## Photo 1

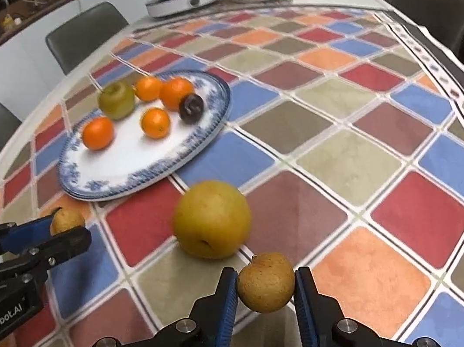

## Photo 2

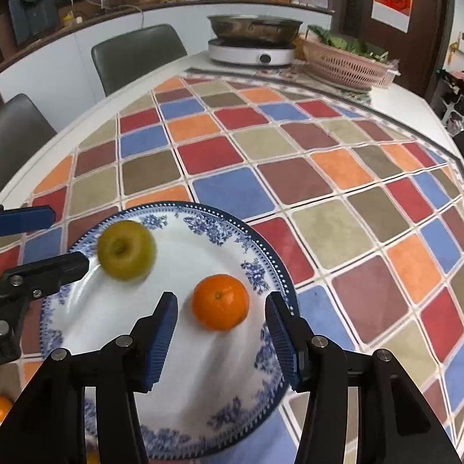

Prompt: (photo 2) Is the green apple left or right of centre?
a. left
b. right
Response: a

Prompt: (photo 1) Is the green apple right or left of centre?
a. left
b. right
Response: a

